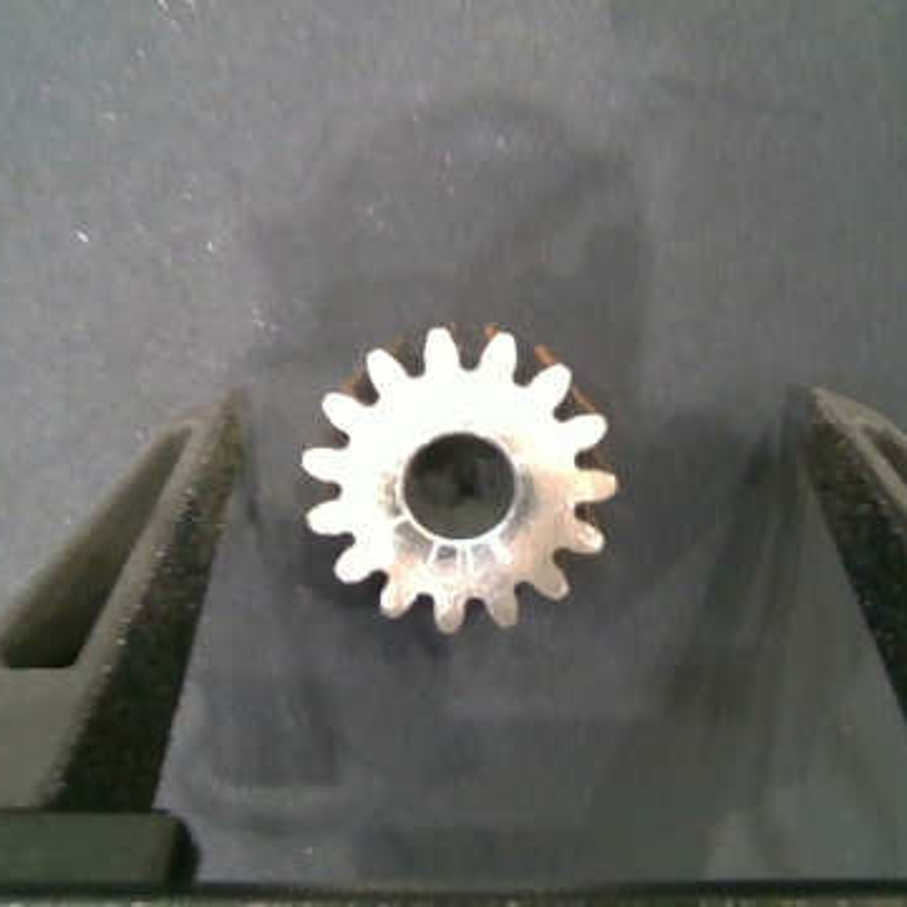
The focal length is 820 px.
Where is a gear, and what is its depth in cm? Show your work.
Location: (452, 416)
Endpoints: (447, 332), (470, 598)
Size in pixels = sqrt((470 - 447)^2 + (598 - 332)^2) = 267 px
Physical size: about 3.8 cm
Distance from the camera = focal length * physical size / size in pixels = 820 * 3.8 / 267 = 11.7 cm
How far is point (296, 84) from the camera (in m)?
0.123
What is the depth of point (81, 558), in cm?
9.0
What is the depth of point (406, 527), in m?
0.116
